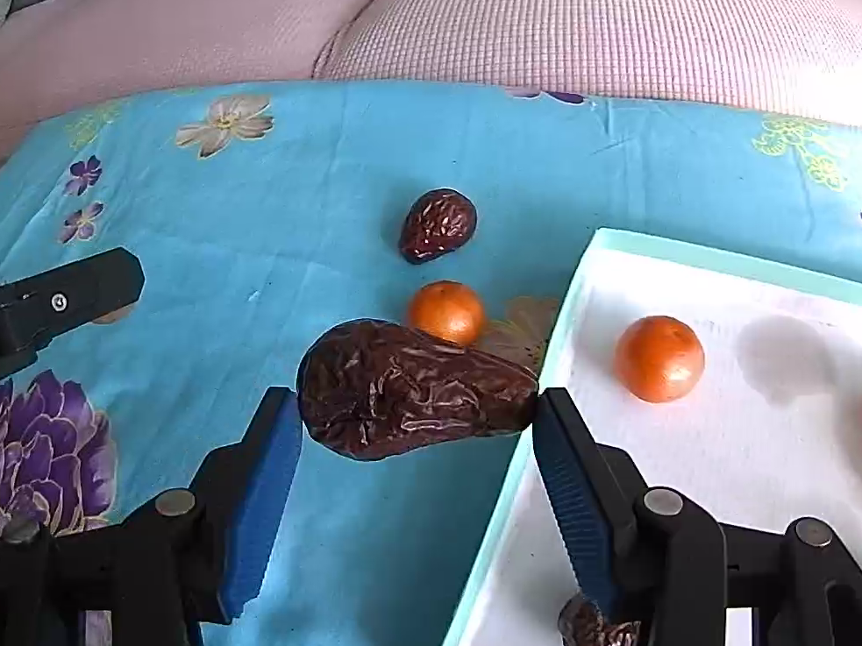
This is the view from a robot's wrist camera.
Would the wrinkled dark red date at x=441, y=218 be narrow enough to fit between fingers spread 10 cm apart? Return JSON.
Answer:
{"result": true}
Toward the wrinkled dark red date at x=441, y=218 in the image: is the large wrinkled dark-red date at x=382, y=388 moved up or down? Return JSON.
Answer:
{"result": "up"}
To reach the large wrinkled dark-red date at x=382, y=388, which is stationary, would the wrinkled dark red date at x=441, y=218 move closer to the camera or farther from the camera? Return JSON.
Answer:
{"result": "closer"}
